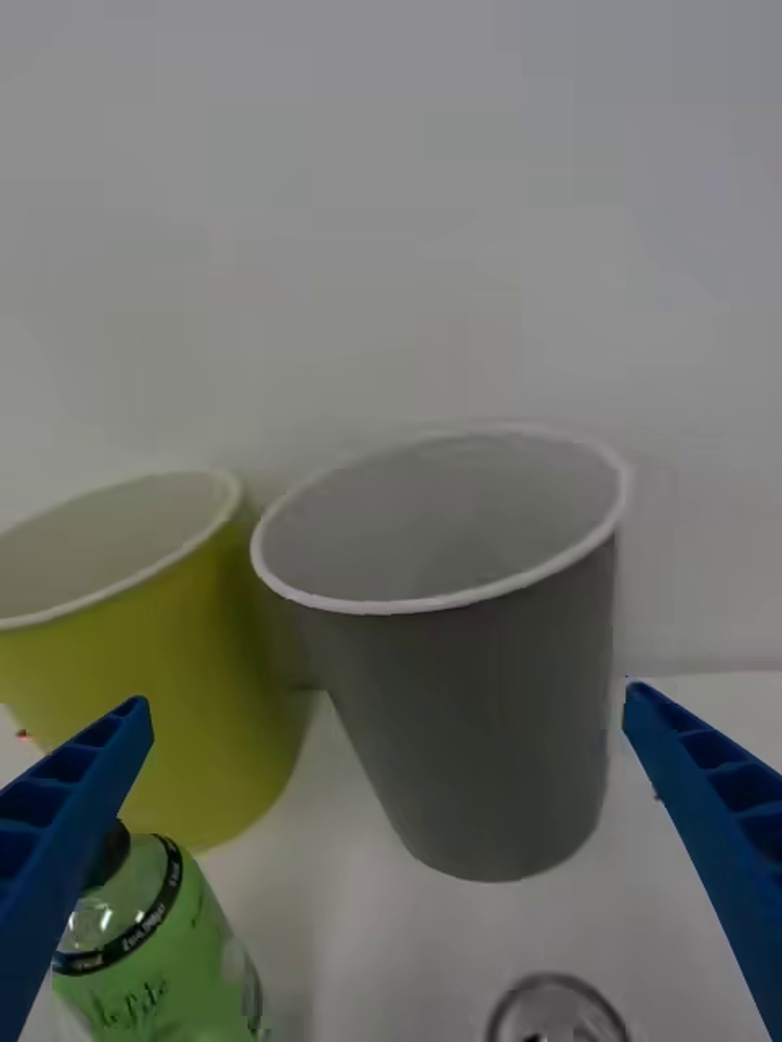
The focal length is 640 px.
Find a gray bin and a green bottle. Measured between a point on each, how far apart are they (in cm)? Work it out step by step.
Gray bin: pixel (463, 627), depth ≈ 27.7 cm
Green bottle: pixel (145, 938), depth ≈ 23.4 cm
Offset across the image ≈ 16.3 cm
Depth offset = 27.7 − 23.4 = 4.3 cm
Total distance = √(offset across the image² + depth offset²) = √(16.3² + 4.3²) = 16.9 cm
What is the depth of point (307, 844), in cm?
44.8
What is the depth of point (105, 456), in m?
0.498
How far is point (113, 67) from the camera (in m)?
0.357
